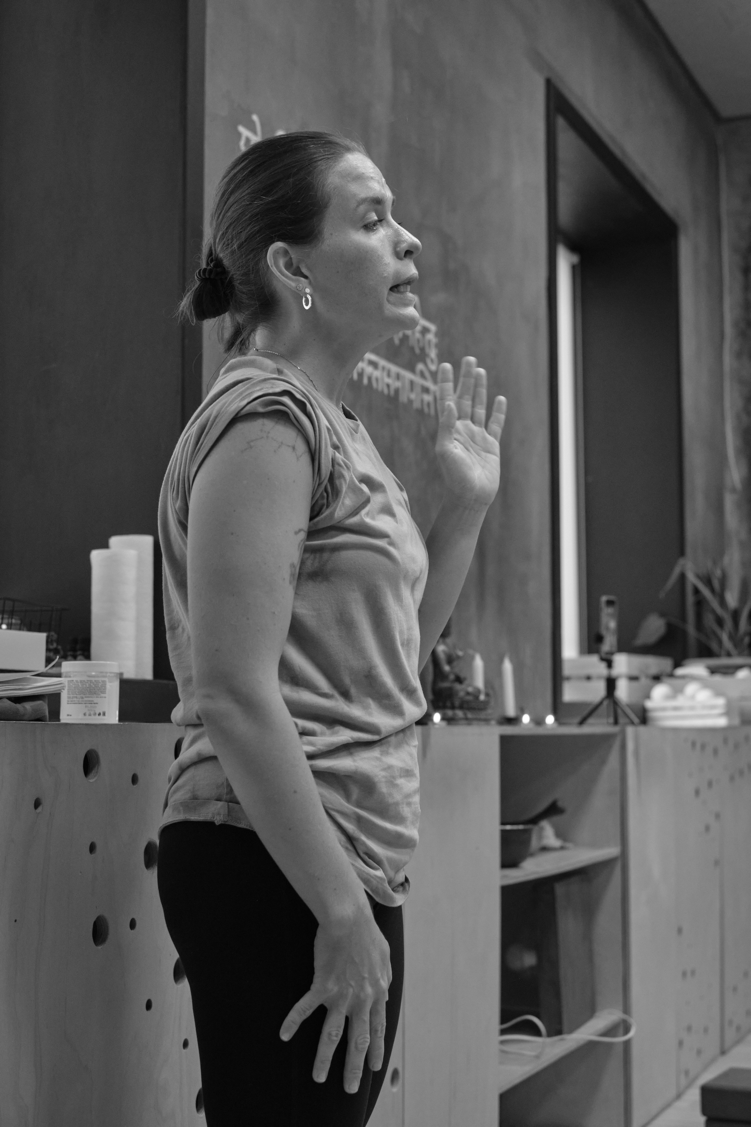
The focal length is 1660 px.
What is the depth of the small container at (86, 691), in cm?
196.0
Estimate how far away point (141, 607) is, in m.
2.723
